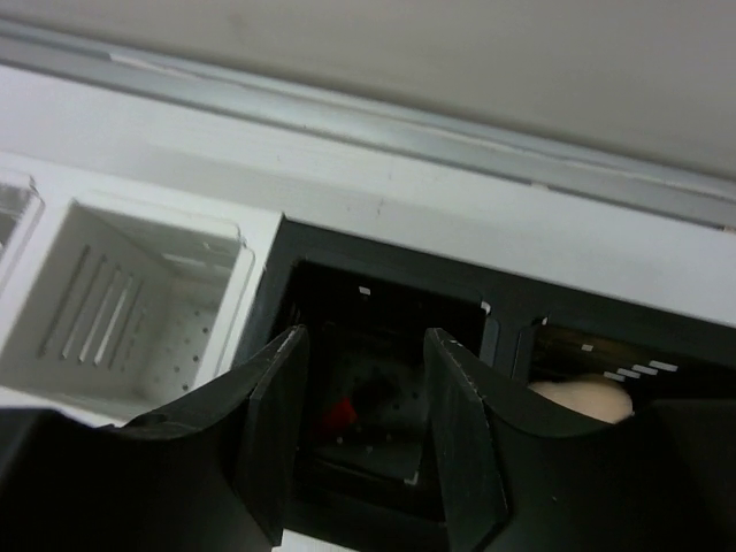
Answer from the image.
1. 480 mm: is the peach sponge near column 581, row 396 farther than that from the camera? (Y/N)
N
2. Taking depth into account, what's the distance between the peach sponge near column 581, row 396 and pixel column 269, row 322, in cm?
14.4 cm
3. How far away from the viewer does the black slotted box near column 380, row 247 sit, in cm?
17.6 cm
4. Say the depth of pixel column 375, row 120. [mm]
362 mm
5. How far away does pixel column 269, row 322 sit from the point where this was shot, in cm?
16.7 cm
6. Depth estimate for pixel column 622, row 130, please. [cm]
33.3 cm
